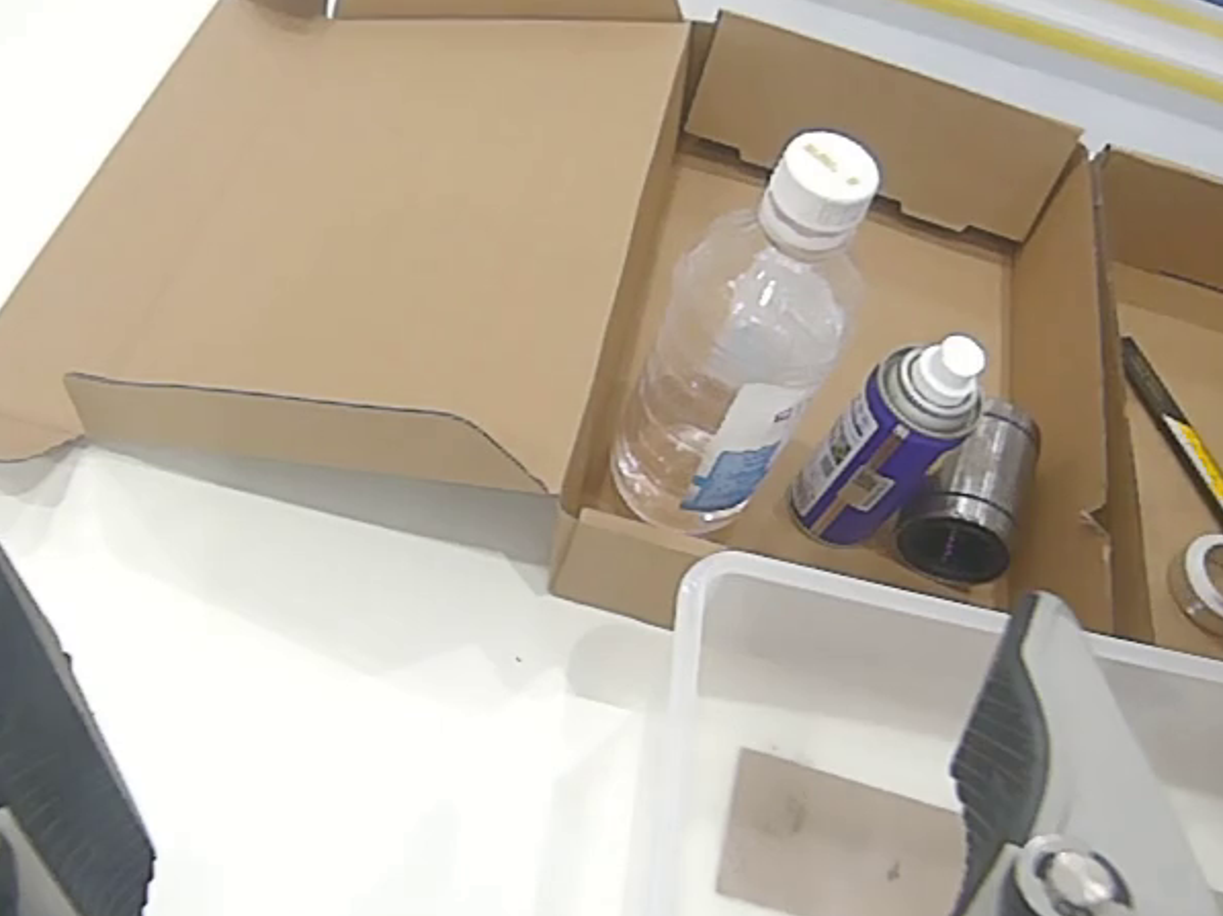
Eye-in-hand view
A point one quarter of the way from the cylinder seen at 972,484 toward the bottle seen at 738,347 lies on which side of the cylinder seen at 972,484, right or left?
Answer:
left
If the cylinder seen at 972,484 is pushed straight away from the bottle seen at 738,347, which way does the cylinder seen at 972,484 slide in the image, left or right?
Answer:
right
